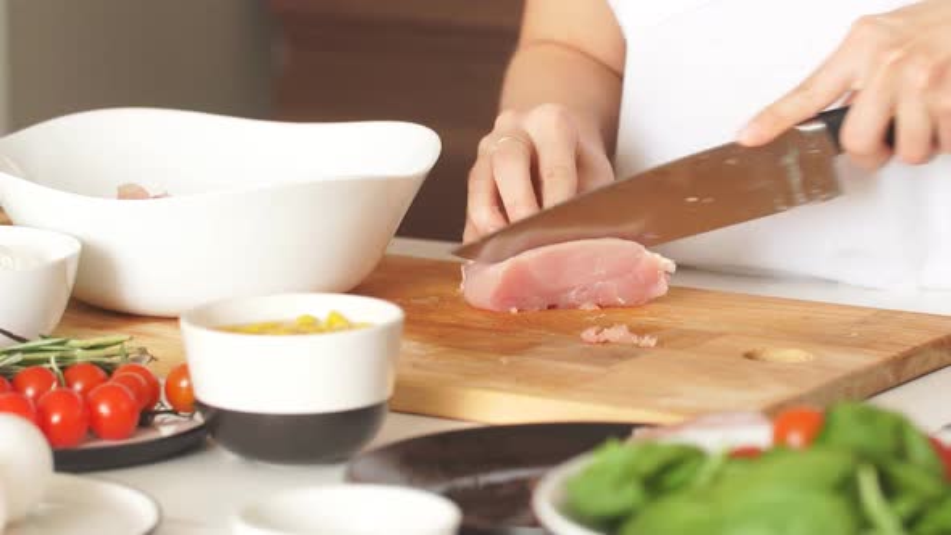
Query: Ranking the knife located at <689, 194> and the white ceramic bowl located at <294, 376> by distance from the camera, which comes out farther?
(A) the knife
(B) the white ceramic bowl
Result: (A)
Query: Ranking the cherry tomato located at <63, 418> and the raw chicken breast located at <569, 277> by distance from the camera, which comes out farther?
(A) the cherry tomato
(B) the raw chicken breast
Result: (B)
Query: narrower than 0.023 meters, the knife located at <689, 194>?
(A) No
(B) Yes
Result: (A)
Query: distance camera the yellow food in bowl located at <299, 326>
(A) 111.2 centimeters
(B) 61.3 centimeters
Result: (A)
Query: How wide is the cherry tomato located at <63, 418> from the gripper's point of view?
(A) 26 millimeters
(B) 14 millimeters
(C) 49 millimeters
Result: (A)
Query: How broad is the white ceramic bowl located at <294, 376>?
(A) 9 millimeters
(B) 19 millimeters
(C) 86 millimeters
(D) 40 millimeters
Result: (C)
